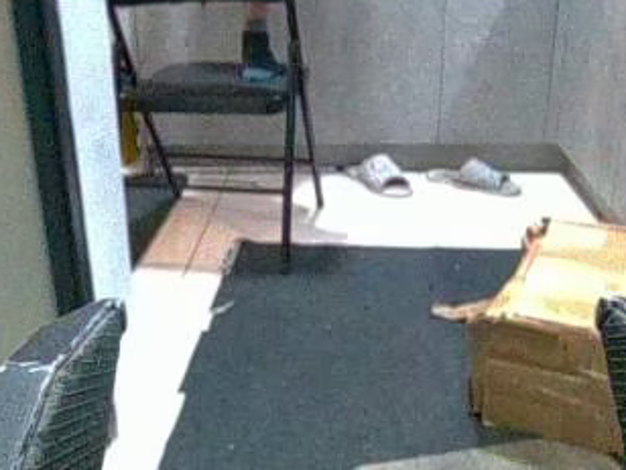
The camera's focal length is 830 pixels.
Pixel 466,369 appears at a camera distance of 142.8 cm.
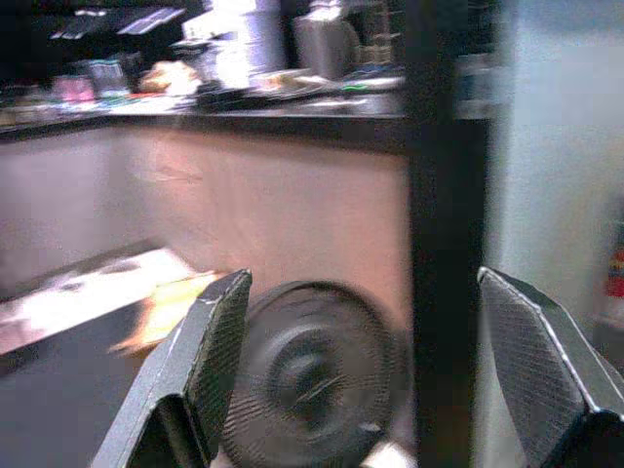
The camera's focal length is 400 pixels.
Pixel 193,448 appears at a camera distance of 7.5 cm.
